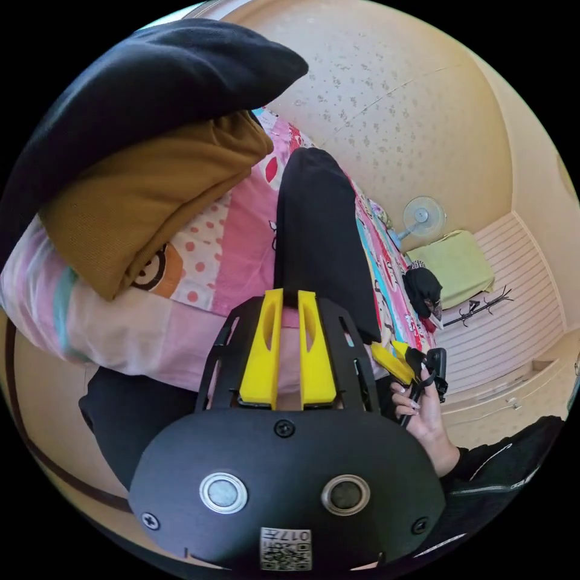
| distance camera to the spot at (434, 203) | 133 cm |
| the spot at (167, 353) observed depth | 15 cm |
| the spot at (391, 261) range from camera | 110 cm |
| extra depth of the spot at (414, 251) over the spot at (210, 320) | 238 cm |
| camera range to the spot at (177, 289) | 16 cm |
